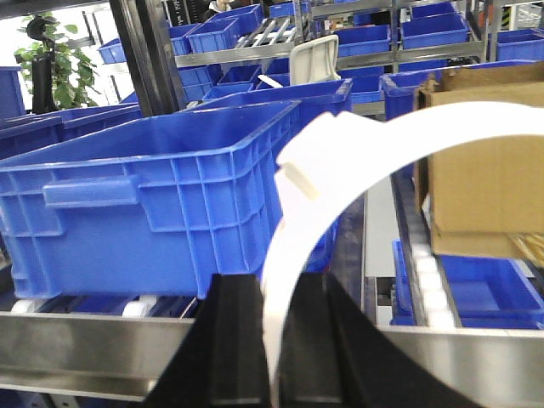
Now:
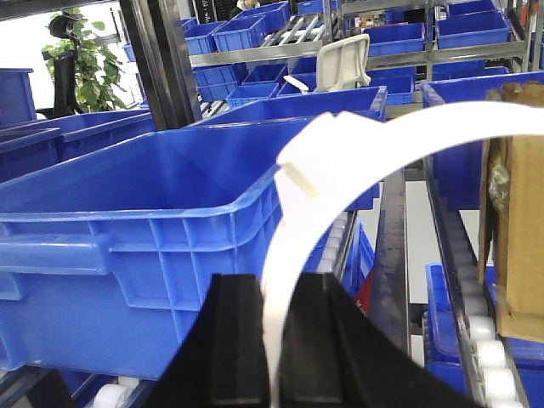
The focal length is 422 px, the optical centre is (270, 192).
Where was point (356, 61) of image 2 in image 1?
[326, 61]
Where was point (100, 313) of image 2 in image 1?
[128, 240]
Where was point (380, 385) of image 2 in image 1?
on the gripper
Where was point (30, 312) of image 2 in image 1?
[69, 245]
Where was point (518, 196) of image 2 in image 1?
hidden
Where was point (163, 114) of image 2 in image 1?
[151, 106]
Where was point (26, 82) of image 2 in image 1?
[16, 79]
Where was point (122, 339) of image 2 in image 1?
[146, 260]
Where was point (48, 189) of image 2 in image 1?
[67, 159]
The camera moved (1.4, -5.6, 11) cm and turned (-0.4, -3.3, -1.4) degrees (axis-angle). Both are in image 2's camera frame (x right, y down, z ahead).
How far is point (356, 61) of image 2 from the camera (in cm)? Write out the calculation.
Same point in image 1: (326, 61)
Lens distortion: small
With the camera's turn undone = (326, 61) rotated by (0.4, 3.3, 1.4) degrees = (354, 58)
Parallax in y = 58 - 61 = -3 px, too small to triangulate
Depth by eye: about 239.6 cm
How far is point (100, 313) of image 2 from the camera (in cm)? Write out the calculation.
Same point in image 1: (128, 240)
Lens distortion: small
With the camera's turn undone = (128, 240) rotated by (0.4, 3.3, 1.4) degrees = (154, 233)
Parallax in y = 233 - 313 = -80 px
Pixels from centre = 233 - 192 = 41 px
Depth = (focal length * move down - pixels from centre * move ahead) / parallax = (422 * (-5.6) - 41 * 11) / (-80) = (-2363.2 - 451) / (-80) = -2814.2 / (-80) = 35.2 cm
